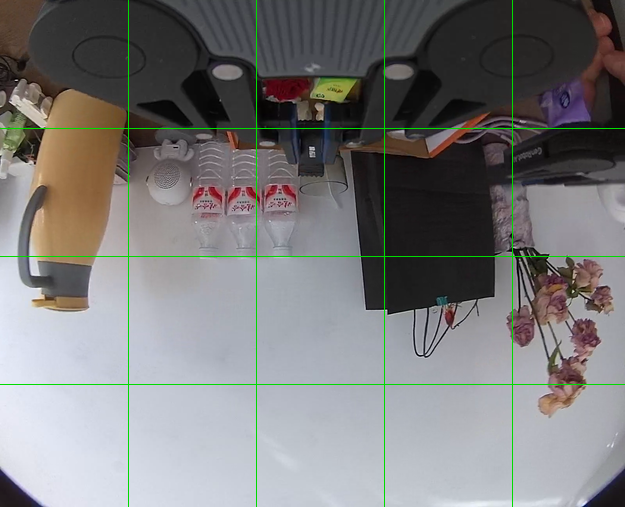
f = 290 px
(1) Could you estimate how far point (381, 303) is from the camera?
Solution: 43.8 cm.
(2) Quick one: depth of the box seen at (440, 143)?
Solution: 42.0 cm.
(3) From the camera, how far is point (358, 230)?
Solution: 54.2 cm.
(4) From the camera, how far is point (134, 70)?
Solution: 4.9 cm.
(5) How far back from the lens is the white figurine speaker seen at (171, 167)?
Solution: 44.7 cm.
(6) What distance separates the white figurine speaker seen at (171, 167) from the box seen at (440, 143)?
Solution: 44.7 cm.
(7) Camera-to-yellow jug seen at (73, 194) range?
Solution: 28.2 cm.
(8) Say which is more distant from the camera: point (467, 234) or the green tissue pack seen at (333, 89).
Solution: Point (467, 234).
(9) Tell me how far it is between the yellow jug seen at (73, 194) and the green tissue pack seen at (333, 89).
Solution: 37.1 cm.
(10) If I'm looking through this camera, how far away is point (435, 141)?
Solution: 43.5 cm.
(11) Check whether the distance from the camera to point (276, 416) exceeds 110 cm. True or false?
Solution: False.
